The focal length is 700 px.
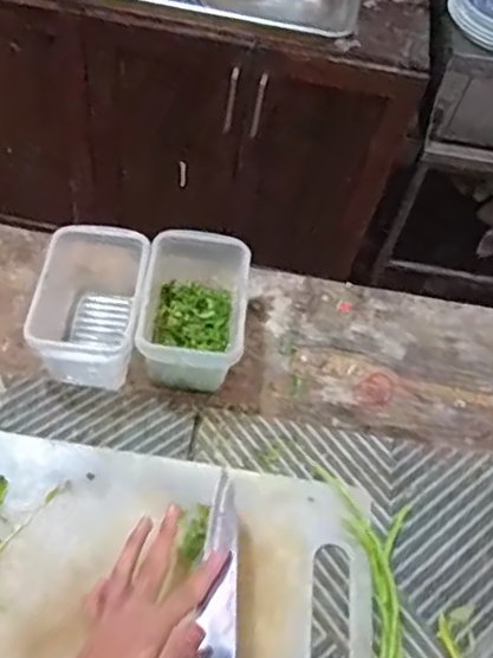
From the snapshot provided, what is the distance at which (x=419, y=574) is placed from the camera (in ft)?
2.241

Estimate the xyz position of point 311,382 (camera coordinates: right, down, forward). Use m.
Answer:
(0.070, 0.058, 0.790)

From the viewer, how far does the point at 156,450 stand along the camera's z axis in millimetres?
718

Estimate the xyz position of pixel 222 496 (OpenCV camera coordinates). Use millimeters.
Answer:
(-22, 143, 619)

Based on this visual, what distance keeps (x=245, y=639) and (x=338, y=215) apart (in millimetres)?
1079

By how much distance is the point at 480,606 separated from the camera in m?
0.676

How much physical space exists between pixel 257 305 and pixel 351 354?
12.2 centimetres

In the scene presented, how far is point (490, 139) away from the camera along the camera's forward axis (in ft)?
4.669

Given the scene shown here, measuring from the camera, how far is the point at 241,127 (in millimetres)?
1420

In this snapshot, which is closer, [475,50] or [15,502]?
[15,502]

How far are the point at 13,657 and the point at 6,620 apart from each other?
0.098 feet

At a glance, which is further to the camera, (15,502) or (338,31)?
(338,31)

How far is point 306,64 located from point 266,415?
0.815 m

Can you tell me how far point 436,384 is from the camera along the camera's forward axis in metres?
0.808

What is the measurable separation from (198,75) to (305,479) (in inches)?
37.57

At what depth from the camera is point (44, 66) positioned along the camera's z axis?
144.5 cm

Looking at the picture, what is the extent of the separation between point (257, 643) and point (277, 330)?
0.332 meters

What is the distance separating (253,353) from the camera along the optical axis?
0.799 metres

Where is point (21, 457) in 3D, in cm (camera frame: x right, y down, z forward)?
(-22.1, 12.4, 68.6)

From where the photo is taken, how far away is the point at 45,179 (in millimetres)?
1693
